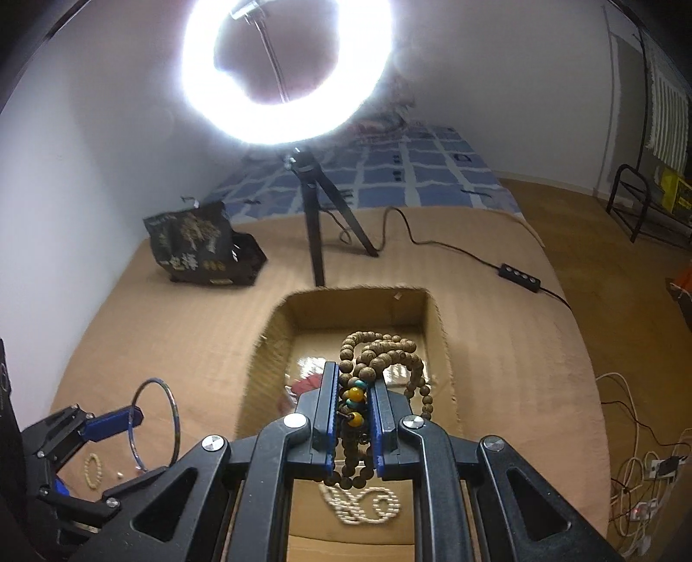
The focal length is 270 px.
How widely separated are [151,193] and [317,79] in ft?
2.316

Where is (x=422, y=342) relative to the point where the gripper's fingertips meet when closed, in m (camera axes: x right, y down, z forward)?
(0.081, 0.010, 0.156)

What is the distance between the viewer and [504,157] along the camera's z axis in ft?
4.014

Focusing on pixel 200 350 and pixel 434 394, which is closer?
pixel 434 394

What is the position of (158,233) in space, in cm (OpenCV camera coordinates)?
(-35.4, -12.5, 39.2)

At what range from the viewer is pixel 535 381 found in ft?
0.770

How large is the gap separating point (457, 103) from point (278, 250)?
4.411 feet

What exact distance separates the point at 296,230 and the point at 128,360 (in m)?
0.408

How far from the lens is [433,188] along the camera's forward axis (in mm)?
589

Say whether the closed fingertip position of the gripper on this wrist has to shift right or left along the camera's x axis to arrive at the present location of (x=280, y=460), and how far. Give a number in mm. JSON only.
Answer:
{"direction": "left", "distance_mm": 20}

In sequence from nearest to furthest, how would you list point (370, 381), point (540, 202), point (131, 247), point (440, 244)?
point (370, 381) → point (440, 244) → point (131, 247) → point (540, 202)

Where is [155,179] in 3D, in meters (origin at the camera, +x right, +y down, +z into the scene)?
(-0.601, -0.376, 0.601)

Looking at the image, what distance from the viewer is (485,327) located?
29.6 cm

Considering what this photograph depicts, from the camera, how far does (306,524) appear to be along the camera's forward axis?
0.171m

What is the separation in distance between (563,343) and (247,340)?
1.373 ft

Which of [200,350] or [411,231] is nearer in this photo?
[200,350]

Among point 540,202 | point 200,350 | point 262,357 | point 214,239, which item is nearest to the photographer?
point 262,357

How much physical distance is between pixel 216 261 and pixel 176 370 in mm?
180

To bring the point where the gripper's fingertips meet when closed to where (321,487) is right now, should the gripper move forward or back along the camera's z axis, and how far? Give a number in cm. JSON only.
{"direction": "forward", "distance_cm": 6.4}

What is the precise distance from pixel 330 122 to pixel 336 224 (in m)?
0.265

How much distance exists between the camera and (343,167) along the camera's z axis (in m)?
0.777

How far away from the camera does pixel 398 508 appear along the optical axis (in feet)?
0.566

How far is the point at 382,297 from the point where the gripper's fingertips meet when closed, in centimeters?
16.2

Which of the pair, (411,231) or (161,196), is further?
(161,196)

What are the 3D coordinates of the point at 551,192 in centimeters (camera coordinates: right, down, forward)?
(125.4, -67.1, 118.8)

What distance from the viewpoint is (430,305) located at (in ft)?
0.862

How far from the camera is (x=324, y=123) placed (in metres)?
0.241
